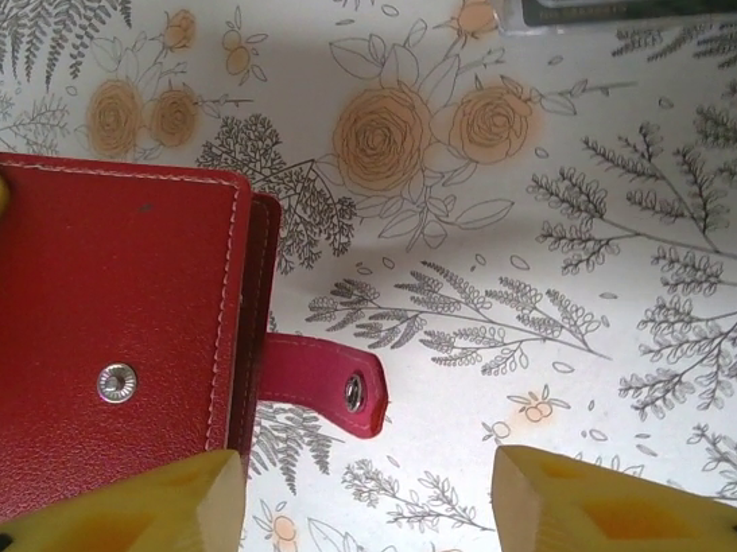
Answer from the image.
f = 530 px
Give me the range from the camera to the surface at <461, 306>. Reply in plain English. The estimated depth of the surface at <461, 306> from the camera is 7 inches.
If you measured straight from the surface at <452, 236> to the surface at <69, 475> with a ruler, what would you get? Reply in plain English. The surface at <452, 236> and the surface at <69, 475> sit about 5 inches from each other.
Which is more close to camera, the surface at <202, 183> or the surface at <350, 112>? Reply in plain English. Of the surface at <202, 183> and the surface at <350, 112>, the camera is closer to the surface at <202, 183>.
How far is the surface at <483, 424> located from the surface at <528, 19>? Reply in plain English. The straight-line distance between the surface at <483, 424> and the surface at <528, 19> is 5 inches.
